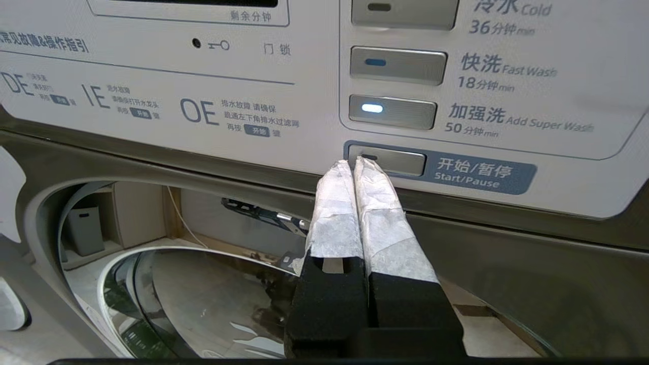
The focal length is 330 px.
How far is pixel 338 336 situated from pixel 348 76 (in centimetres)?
9.7

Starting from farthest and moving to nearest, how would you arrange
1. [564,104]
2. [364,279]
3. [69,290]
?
[69,290] > [564,104] > [364,279]

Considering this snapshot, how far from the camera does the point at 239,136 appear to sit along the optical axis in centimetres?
15.7

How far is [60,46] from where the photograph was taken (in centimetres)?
15.2

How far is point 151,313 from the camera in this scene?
1.481ft

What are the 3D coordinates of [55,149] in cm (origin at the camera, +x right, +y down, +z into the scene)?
(-17.3, -1.9, 20.6)

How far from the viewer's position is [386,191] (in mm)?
113

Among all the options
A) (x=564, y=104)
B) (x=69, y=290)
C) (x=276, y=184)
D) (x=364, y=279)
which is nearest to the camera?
(x=364, y=279)

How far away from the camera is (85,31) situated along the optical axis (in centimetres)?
14.2

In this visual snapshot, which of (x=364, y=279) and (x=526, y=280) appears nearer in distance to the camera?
(x=364, y=279)

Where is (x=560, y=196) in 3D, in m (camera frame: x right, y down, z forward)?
(0.097, 0.007, 0.134)

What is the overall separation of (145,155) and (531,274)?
0.203m

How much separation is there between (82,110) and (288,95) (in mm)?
119

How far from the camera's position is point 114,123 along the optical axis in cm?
17.1

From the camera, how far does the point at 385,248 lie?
8.9cm

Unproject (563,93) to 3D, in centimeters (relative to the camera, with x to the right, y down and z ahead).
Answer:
(8.3, -3.1, 11.4)

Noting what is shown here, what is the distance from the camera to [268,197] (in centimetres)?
16.6

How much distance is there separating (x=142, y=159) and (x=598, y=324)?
24.5 cm

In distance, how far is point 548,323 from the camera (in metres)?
0.156

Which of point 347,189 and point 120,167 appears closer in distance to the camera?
point 347,189

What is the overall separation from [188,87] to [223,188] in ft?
0.178

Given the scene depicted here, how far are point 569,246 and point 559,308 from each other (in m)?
0.032

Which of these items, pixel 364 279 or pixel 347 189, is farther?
pixel 347 189
